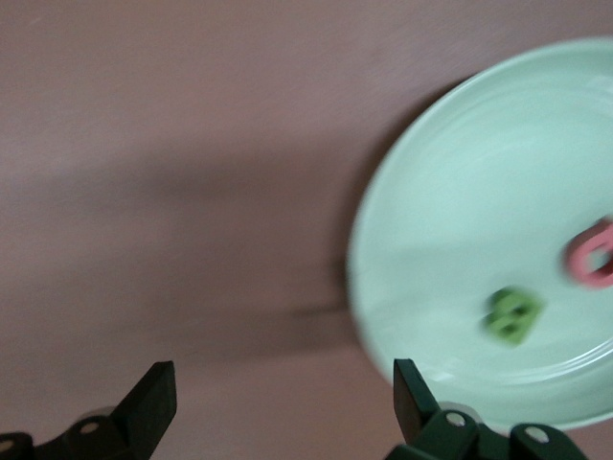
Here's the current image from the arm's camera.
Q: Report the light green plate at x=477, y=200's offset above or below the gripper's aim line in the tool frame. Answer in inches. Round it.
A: In the tool frame, the up-or-down offset from the tool line to the light green plate is 3 inches up.
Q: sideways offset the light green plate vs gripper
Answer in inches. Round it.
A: With respect to the gripper tips, the lateral displacement of the light green plate is 4 inches to the right.
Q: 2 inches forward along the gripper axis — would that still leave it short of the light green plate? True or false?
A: False.
